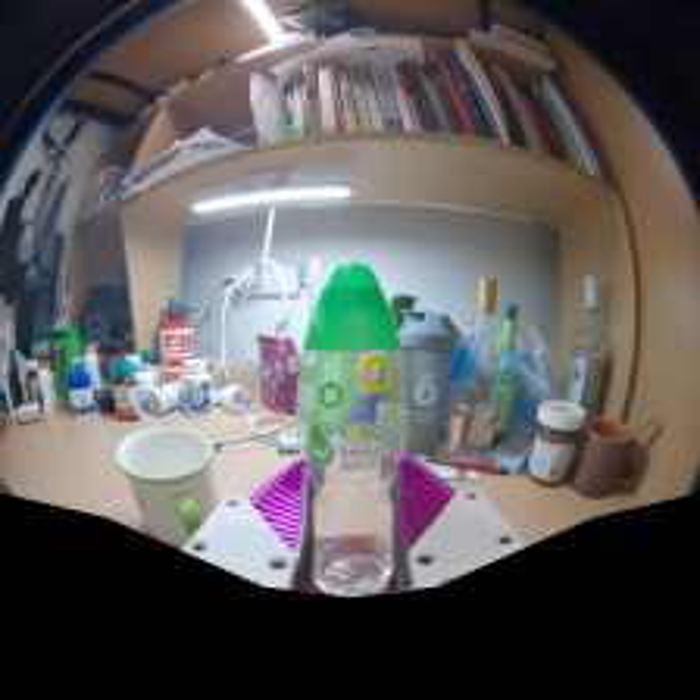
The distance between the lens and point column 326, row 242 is 0.67 meters.
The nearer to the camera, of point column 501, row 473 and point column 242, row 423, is point column 501, row 473.
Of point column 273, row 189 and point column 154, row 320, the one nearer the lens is point column 273, row 189.
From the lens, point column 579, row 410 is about 0.27 meters away.
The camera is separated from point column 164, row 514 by 0.15 meters.
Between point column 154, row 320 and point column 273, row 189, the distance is 0.46 meters.
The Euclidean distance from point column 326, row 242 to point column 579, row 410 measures 0.66 meters.
